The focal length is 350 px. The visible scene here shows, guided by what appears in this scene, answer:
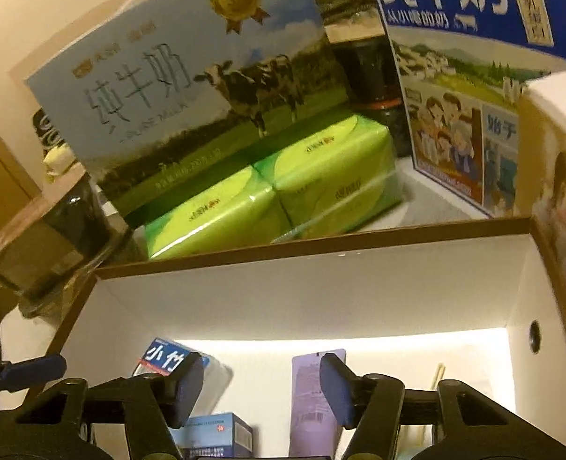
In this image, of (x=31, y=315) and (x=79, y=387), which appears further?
(x=31, y=315)

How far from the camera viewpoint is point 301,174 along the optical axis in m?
0.322

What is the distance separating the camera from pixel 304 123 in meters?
0.355

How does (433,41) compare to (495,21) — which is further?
(433,41)

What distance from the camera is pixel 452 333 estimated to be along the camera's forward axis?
244 millimetres

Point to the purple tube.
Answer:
[315, 403]

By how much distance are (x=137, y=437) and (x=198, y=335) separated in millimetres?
269

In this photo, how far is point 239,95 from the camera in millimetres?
318

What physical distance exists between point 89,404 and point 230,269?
16.7 centimetres

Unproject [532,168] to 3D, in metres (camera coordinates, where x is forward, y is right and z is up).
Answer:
(0.164, 0.144, 0.041)

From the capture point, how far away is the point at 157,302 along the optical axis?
0.287 m

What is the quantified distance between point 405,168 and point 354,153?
0.411ft

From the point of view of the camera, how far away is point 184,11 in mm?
259

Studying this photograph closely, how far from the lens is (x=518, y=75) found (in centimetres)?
19.8

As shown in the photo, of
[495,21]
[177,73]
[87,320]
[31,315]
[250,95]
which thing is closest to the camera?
[495,21]

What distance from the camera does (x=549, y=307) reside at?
0.140 metres

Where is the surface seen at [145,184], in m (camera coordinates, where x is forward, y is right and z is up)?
(0.330, -0.136, 0.048)

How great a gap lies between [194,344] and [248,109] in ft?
0.778
